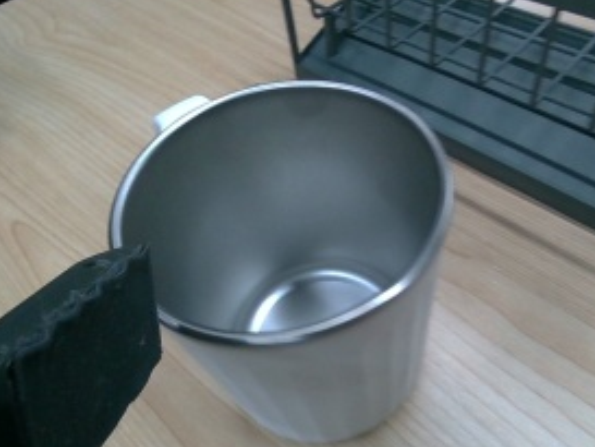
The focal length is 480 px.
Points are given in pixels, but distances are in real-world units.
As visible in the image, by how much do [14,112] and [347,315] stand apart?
0.336m

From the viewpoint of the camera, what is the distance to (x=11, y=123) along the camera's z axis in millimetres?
338

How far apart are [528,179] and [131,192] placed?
180 millimetres

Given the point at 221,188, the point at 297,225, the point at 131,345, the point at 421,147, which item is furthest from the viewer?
the point at 297,225

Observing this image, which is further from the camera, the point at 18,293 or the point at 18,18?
the point at 18,18

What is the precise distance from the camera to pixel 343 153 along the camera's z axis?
0.164 m

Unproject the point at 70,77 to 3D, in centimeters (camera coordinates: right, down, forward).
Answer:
(-16.3, -10.6, 36.2)

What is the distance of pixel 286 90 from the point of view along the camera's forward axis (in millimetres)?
151

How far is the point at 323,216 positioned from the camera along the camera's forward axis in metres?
0.193

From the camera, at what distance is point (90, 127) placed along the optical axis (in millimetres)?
321

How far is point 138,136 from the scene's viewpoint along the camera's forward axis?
0.307 metres

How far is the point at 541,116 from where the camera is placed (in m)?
0.231

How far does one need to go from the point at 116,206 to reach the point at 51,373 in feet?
0.247

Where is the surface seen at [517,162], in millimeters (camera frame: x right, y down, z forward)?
(109, -30, 224)

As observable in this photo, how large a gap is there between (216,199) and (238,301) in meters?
0.051

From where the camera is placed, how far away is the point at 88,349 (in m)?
0.070

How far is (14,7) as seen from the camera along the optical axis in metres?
0.449

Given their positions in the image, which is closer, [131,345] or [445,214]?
[131,345]

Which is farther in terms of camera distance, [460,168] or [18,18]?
[18,18]

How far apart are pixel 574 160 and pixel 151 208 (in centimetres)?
19.0

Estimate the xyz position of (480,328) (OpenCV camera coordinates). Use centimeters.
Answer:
(7.7, 4.4, 19.2)

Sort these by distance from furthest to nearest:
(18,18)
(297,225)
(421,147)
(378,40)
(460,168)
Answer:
1. (18,18)
2. (378,40)
3. (460,168)
4. (297,225)
5. (421,147)

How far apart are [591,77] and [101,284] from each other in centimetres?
24.7
